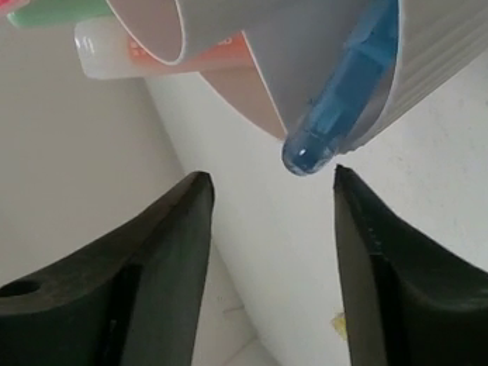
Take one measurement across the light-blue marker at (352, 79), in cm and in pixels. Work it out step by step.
True size ~ 1.1 cm
Opposite edges: (336, 69), (372, 91)
Size in pixels = sqrt((372 - 336)**2 + (91 - 69)**2) = 42 px
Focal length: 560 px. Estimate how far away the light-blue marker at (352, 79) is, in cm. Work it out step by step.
Distance from the camera = focal length * true size / size in pixels = 560 * 1.1 / 42 = 14.7 cm
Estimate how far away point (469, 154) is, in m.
0.264
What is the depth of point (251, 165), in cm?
53.1
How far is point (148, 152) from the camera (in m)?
0.760
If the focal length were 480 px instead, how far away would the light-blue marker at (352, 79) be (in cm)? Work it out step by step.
Distance from the camera = focal length * true size / size in pixels = 480 * 1.1 / 42 = 12.6 cm
